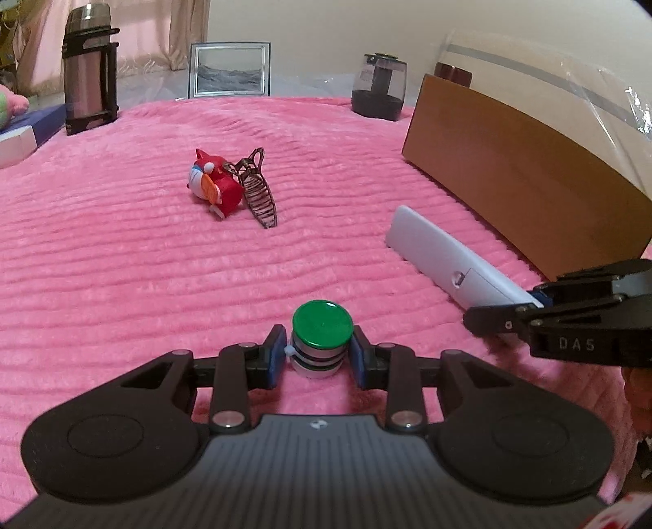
In camera coordinates, the point at (66, 166) has a depth of 0.321 m.
The depth at the point at (278, 361) is 0.119 m.
Checking the point at (256, 201) against the point at (124, 135), the one with less depth is the point at (256, 201).
Between the point at (66, 166) and the point at (278, 361), the distance is 0.448 m.
The point at (383, 144) lies at roughly 0.465 m from the camera.
The point at (256, 201) and the point at (83, 201) are 0.202 m apart.
